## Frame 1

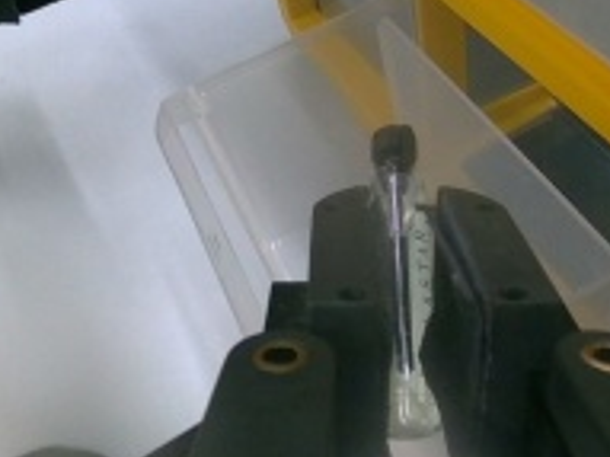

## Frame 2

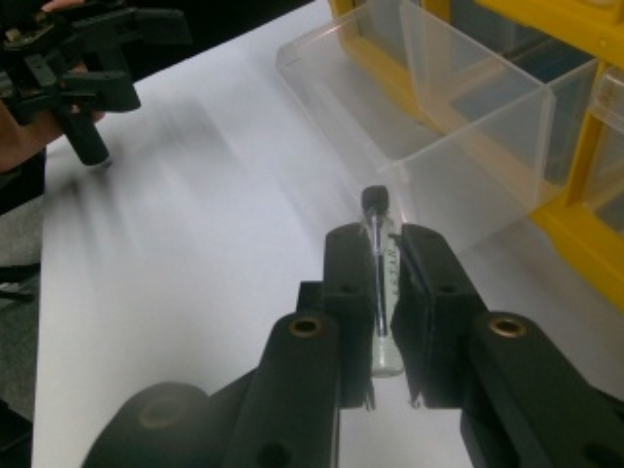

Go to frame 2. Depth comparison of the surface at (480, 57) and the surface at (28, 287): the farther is the surface at (28, 287).
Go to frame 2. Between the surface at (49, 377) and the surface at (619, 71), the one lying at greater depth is the surface at (49, 377).
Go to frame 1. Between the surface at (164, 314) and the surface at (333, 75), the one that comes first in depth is the surface at (333, 75).
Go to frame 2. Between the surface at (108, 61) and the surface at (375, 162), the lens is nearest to the surface at (375, 162).
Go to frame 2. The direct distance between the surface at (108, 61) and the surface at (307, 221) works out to 21.2 centimeters.
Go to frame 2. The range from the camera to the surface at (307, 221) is 28.6 centimeters.
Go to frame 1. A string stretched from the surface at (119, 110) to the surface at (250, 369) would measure 33.5 centimeters.
